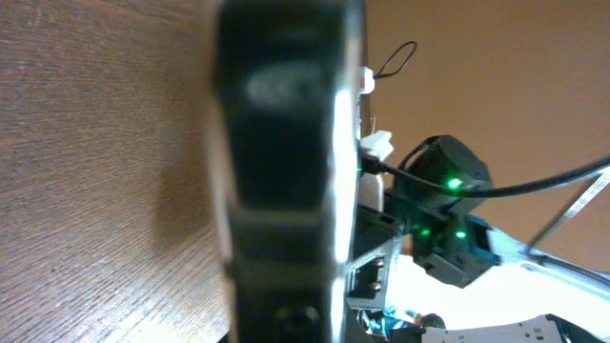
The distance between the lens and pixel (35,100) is 12.3cm.
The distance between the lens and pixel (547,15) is 69.1cm.
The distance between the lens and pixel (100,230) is 14.7cm.
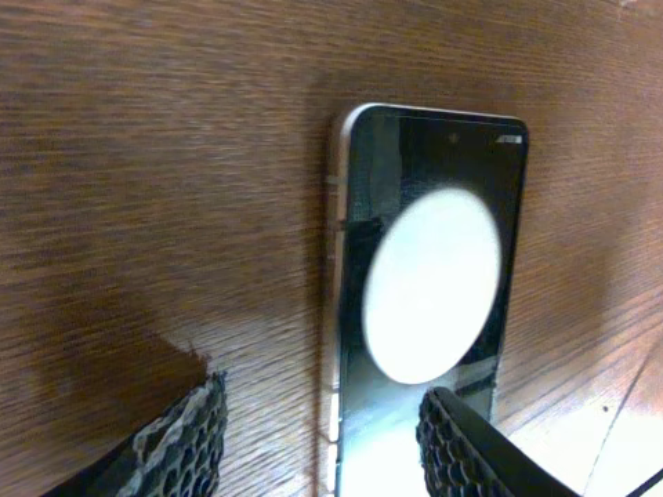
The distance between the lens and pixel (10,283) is 7.4cm.
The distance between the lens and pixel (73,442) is 8.4cm.
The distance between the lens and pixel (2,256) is 7.2cm.
